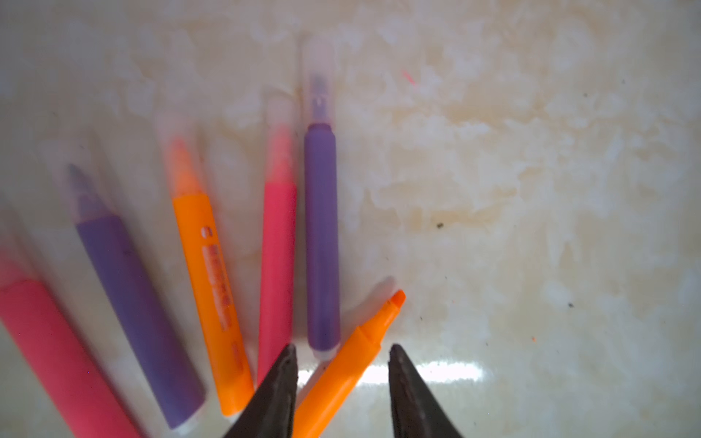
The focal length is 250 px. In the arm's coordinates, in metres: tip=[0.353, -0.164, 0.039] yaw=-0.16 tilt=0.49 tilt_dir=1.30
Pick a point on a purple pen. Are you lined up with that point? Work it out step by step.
Purple pen: pixel (317, 50)
Spot straight below the gripper: (336, 337)
Error right in the image ≈ -0.008 m
Error up in the image ≈ 0.129 m
Image right, in the arm's axes = (cos(yaw), sin(yaw)) = (cos(-0.16), sin(-0.16)) = (0.987, -0.159)
Image up, in the arm's axes = (-sin(yaw), cos(yaw)) = (0.159, 0.987)
Move = error right * image right + error up * image up = -0.008 * (0.987, -0.159) + 0.129 * (0.159, 0.987) = (0.013, 0.129) m
Goal = tip + move = (0.353, -0.164) + (0.013, 0.129) = (0.366, -0.035) m
Distance to move = sqrt(0.013^2 + 0.129^2) = 0.130 m
Lined up (within 0.02 m)? 0.130 >= 0.02, so no
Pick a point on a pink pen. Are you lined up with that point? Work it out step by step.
Pink pen: pixel (281, 166)
Spot straight below the gripper: (336, 337)
Error right in the image ≈ -0.025 m
Error up in the image ≈ 0.075 m
Image right, in the arm's axes = (cos(yaw), sin(yaw)) = (cos(-0.16), sin(-0.16)) = (0.987, -0.159)
Image up, in the arm's axes = (-sin(yaw), cos(yaw)) = (0.159, 0.987)
Move = error right * image right + error up * image up = -0.025 * (0.987, -0.159) + 0.075 * (0.159, 0.987) = (-0.013, 0.078) m
Goal = tip + move = (0.353, -0.164) + (-0.013, 0.078) = (0.340, -0.086) m
Distance to move = sqrt((-0.013)^2 + 0.078^2) = 0.079 m
Lined up (within 0.02 m)? 0.079 >= 0.02, so no
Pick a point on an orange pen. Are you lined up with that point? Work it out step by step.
Orange pen: pixel (176, 130)
Spot straight below the gripper: (336, 337)
Error right in the image ≈ -0.077 m
Error up in the image ≈ 0.092 m
Image right, in the arm's axes = (cos(yaw), sin(yaw)) = (cos(-0.16), sin(-0.16)) = (0.987, -0.159)
Image up, in the arm's axes = (-sin(yaw), cos(yaw)) = (0.159, 0.987)
Move = error right * image right + error up * image up = -0.077 * (0.987, -0.159) + 0.092 * (0.159, 0.987) = (-0.061, 0.103) m
Goal = tip + move = (0.353, -0.164) + (-0.061, 0.103) = (0.292, -0.061) m
Distance to move = sqrt((-0.061)^2 + 0.103^2) = 0.120 m
Lined up (within 0.02 m)? 0.120 >= 0.02, so no
